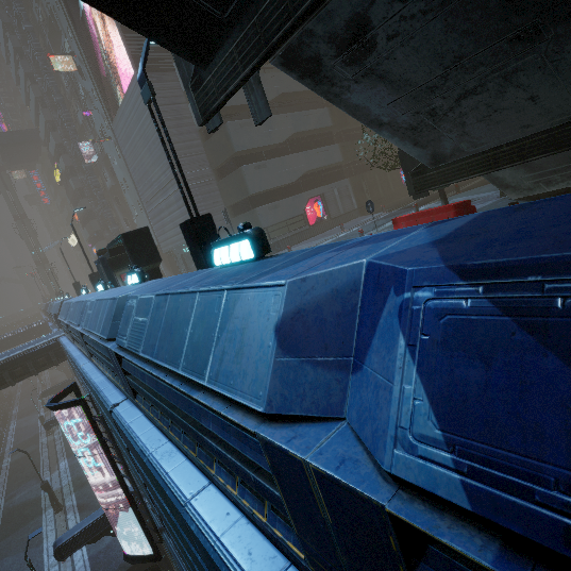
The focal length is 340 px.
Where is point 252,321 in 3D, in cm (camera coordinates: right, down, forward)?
(-27, 29, 268)

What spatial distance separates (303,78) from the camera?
7.15 meters

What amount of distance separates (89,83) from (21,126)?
43327 mm

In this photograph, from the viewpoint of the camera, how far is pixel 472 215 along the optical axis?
8.15 feet

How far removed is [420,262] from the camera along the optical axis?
1746 millimetres

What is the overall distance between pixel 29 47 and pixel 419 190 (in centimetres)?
5199

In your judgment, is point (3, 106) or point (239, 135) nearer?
point (239, 135)

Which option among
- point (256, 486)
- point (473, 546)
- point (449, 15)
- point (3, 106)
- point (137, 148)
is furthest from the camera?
point (3, 106)

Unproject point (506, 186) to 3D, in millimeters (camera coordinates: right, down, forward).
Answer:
(7903, -3555, 12829)

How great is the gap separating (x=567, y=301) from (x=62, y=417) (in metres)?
35.9

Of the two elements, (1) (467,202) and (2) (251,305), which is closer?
(2) (251,305)

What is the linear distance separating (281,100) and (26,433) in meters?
48.1

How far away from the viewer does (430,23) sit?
5.78 metres

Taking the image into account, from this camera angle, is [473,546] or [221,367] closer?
[473,546]

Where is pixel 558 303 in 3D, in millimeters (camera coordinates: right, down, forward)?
(917, 62, 1214)

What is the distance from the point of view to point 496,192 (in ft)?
55.4

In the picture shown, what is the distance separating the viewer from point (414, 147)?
9.30m

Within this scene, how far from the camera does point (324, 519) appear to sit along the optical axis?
197 centimetres

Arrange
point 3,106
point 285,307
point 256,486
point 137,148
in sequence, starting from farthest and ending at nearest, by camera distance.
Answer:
point 3,106, point 137,148, point 256,486, point 285,307

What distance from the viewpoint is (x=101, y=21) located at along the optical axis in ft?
103

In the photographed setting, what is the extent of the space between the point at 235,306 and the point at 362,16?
5648mm

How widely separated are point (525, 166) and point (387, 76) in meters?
7.19

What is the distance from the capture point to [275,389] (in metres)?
2.28
